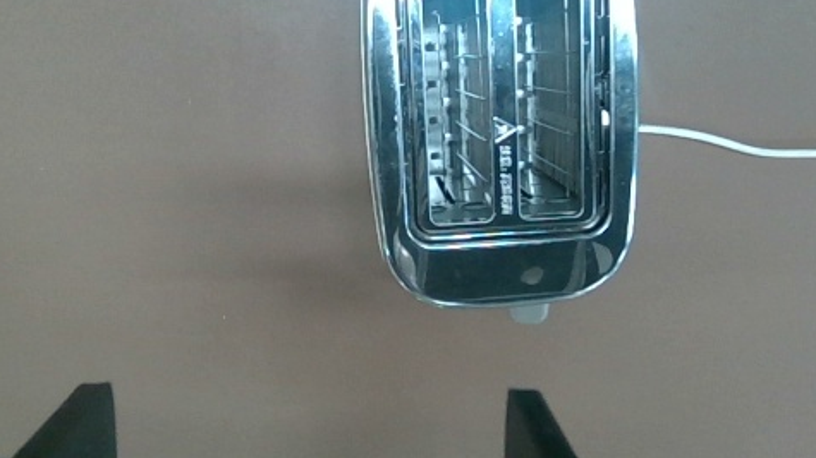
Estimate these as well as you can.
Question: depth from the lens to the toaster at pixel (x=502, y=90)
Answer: 376 mm.

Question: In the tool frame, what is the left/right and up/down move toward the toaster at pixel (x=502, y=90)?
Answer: Right 93 mm; up 75 mm.

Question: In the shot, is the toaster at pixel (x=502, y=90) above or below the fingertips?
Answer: Above.

